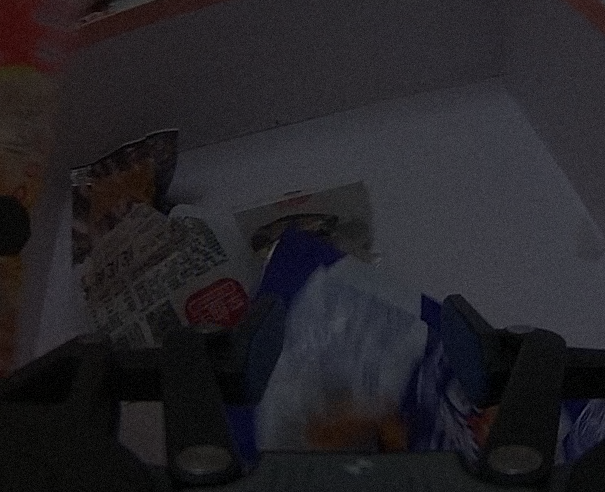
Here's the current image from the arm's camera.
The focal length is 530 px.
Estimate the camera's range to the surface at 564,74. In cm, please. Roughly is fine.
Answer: 24 centimeters
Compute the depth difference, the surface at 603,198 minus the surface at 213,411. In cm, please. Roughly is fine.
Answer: 17 centimeters
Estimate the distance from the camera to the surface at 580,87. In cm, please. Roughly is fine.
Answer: 23 centimeters
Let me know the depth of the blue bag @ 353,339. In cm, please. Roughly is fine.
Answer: 21 centimeters
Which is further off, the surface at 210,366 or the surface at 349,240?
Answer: the surface at 349,240
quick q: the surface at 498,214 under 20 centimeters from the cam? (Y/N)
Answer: N
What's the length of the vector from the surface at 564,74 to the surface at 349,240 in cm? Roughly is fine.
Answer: 14 centimeters
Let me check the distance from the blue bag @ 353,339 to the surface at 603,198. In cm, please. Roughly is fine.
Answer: 15 centimeters
